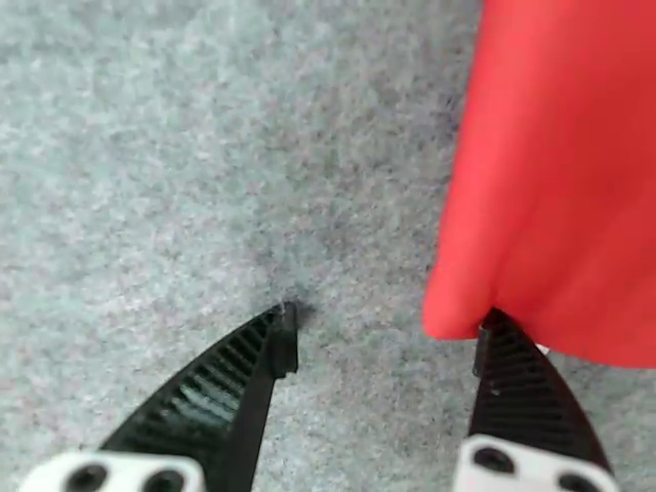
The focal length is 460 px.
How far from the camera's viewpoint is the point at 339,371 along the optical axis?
0.424ft

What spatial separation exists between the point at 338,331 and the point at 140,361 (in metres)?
0.05

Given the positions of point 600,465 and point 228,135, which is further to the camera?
point 228,135

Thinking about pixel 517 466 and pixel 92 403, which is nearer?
pixel 517 466

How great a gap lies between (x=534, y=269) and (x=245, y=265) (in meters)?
0.07

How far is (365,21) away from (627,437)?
140 millimetres

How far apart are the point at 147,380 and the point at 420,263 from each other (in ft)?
0.27

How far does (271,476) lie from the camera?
145 mm

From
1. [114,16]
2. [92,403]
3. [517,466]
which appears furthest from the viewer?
[92,403]

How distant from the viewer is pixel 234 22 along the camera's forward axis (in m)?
0.09

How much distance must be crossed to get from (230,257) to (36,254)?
0.155 ft

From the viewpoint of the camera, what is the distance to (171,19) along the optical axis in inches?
3.71

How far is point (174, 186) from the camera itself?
4.24 inches

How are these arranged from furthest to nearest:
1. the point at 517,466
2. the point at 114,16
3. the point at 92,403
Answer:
the point at 92,403, the point at 114,16, the point at 517,466

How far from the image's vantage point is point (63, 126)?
0.336 feet

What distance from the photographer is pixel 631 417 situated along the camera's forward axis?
0.14m

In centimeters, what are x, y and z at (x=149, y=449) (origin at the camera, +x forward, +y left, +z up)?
(7.9, 2.8, -3.5)

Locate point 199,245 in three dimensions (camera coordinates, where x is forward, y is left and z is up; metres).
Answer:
(0.114, 0.029, -0.001)

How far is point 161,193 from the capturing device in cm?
10.8

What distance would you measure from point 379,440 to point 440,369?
3.0cm

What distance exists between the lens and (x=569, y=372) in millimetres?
130

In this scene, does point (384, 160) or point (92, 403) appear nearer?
point (384, 160)

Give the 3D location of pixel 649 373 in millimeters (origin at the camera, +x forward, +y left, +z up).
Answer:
(130, -93, -37)
